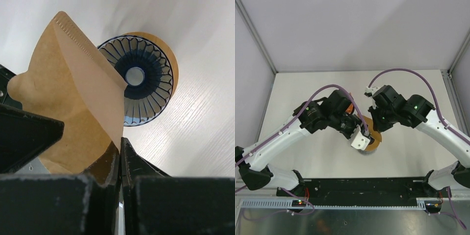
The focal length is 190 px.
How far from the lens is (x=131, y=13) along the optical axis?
34.6 centimetres

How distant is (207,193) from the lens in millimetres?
31

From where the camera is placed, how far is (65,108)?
14.5cm

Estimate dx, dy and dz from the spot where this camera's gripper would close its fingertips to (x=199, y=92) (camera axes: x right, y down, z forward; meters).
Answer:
(0.155, -0.065, 0.214)

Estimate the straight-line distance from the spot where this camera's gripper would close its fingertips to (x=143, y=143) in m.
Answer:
0.278

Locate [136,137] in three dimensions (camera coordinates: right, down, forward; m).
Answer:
(0.042, 0.045, 0.418)

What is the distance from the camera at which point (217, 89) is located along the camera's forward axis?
1.164 ft

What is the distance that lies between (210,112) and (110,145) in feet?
1.023

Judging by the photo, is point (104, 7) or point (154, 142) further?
point (154, 142)

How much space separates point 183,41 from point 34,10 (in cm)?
29.8

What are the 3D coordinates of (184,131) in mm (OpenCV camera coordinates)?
(138, 28, 392)

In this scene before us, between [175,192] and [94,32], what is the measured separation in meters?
0.386

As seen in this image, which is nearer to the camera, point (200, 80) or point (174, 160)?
point (200, 80)

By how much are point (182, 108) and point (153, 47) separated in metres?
0.215

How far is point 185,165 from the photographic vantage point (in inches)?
16.33

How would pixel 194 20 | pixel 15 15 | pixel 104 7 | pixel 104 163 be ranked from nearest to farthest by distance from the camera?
pixel 104 163 < pixel 194 20 < pixel 104 7 < pixel 15 15

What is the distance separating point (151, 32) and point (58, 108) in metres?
0.273

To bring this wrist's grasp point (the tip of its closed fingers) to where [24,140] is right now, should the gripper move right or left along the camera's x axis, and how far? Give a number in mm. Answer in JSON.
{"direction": "left", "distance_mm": 58}

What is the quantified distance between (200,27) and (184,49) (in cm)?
4.4

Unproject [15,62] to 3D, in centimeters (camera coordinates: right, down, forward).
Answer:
(-22.5, -12.1, 42.5)

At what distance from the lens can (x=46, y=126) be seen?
12.6 centimetres

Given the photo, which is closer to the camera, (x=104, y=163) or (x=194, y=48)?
(x=104, y=163)

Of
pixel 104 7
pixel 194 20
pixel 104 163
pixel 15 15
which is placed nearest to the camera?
pixel 104 163

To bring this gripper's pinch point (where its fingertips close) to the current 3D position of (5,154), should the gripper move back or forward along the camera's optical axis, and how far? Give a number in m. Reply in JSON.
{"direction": "back", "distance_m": 0.042}

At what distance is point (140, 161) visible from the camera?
9.2 centimetres

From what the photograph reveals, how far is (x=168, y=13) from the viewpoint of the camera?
334 mm

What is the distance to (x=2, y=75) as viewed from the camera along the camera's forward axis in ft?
1.419
